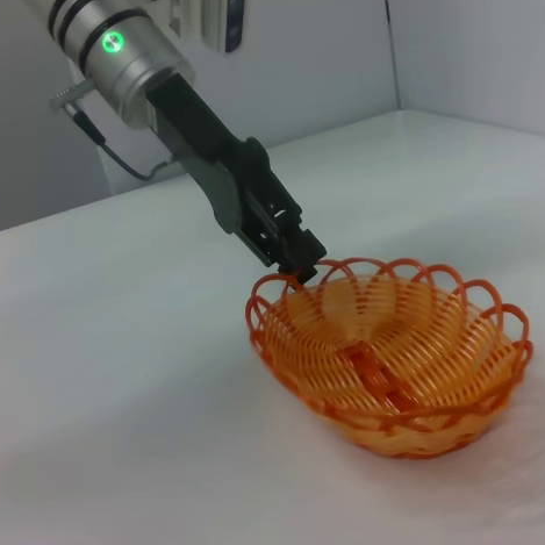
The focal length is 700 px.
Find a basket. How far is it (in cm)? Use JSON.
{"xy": [435, 418], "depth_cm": 30.2}
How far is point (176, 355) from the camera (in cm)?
46.3
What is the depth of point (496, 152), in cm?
69.5
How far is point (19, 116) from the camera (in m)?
1.047
